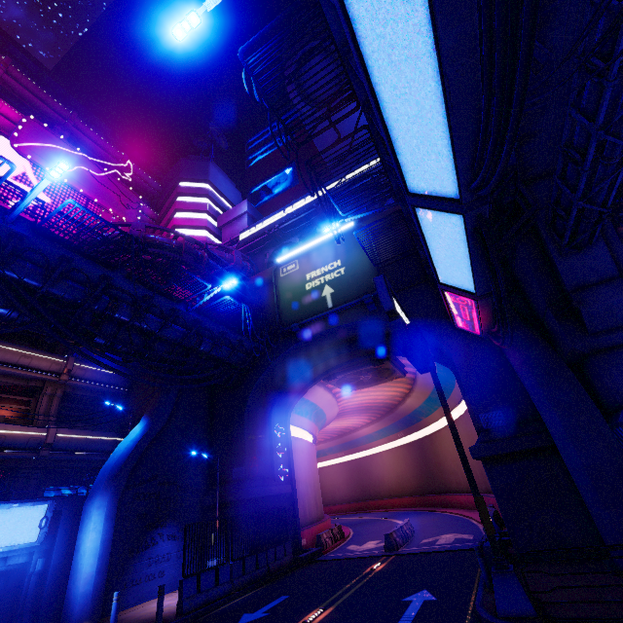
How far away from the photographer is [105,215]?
27.3 metres

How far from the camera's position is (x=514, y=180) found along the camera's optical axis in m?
11.9

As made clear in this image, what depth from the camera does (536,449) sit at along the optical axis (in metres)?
12.2

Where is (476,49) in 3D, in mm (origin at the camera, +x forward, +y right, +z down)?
(4566, 2419, -3846)

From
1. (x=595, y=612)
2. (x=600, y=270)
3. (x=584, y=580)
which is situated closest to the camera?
(x=595, y=612)

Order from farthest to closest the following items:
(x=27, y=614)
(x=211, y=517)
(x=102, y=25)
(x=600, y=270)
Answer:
(x=102, y=25)
(x=211, y=517)
(x=27, y=614)
(x=600, y=270)

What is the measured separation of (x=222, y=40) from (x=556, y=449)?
66.7m

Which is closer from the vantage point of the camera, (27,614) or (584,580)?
(584,580)

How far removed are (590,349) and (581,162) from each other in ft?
22.5

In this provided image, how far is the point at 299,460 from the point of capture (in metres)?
25.5

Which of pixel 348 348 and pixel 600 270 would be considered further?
pixel 348 348

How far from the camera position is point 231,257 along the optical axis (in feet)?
81.8

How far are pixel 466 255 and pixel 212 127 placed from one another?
43.4 metres

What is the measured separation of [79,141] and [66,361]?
73.9ft

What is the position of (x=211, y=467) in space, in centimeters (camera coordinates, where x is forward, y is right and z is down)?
(2002, -641, 1004)

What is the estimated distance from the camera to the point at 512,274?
51.3ft

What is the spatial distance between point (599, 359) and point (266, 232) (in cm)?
2368

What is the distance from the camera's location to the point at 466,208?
7.28 metres

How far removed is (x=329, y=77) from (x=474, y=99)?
2712cm

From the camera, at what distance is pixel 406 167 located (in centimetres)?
724

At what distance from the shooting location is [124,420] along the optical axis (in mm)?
23562

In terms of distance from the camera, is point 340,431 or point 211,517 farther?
point 340,431

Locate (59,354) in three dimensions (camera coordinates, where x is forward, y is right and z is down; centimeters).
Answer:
(2164, -1748, 301)
